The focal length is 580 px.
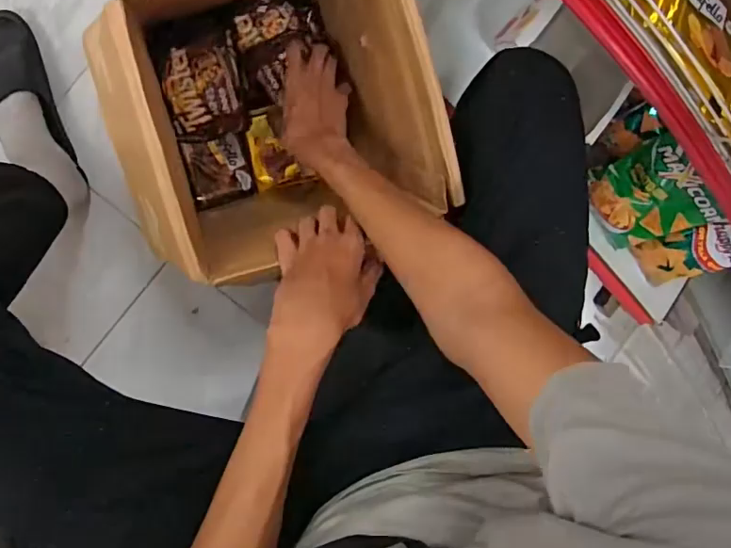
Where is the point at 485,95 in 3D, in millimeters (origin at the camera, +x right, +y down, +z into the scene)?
(140, -194, 620)

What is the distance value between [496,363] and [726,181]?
0.41 m

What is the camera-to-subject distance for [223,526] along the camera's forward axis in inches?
16.44

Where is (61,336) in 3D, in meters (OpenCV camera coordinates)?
(-0.508, 0.117, 0.886)

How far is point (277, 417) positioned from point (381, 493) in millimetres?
131

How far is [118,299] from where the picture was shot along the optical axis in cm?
90.8

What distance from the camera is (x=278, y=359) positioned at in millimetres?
438

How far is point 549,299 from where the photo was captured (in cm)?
55.9

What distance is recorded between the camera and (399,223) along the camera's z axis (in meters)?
0.49

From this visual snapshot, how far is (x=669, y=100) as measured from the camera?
0.51 meters

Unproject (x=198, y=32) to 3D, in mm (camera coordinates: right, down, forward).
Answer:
(-204, -308, 669)

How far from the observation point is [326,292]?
1.554 feet

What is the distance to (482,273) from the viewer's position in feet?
1.39

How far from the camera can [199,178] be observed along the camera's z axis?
0.81 meters
